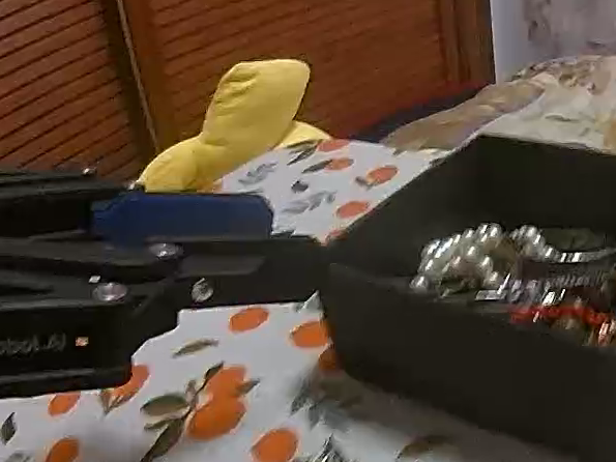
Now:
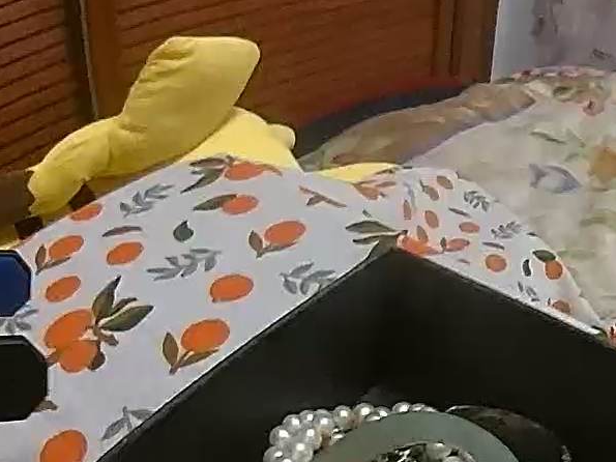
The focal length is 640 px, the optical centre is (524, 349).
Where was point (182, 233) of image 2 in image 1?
[300, 187]
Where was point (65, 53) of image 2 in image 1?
[120, 104]
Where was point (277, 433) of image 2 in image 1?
[426, 250]
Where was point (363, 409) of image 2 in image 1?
[482, 229]
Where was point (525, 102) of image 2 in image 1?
[535, 92]
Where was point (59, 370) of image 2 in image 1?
hidden
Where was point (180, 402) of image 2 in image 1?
[370, 215]
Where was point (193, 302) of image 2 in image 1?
[325, 222]
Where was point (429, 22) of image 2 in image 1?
[435, 37]
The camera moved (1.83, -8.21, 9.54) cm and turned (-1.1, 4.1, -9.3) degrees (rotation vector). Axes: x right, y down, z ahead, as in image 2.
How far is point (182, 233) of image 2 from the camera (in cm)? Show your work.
In image 1: (300, 187)
Lens distortion: too large to triangulate
Depth by eye: about 29.7 cm
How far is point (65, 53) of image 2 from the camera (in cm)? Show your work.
In image 1: (120, 104)
Lens distortion: too large to triangulate
Depth by eye: about 58.4 cm
